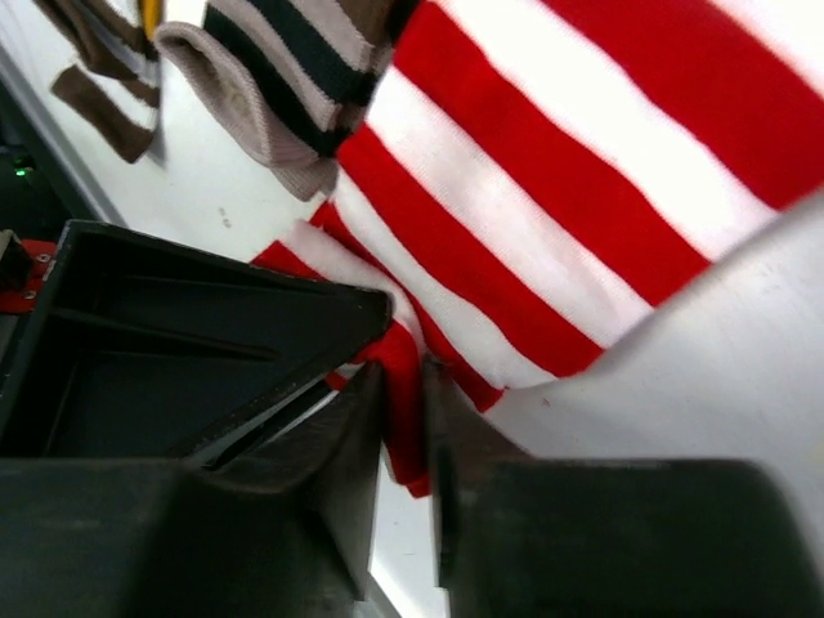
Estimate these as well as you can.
to bring the fabric at 556,160 to the sock at 110,86, closer to camera or farther from camera?
1: closer 2: farther
2

Imagine someone sliding the sock at 110,86 over to the fabric at 556,160. Right or left, in the image?
1: right 2: left
1

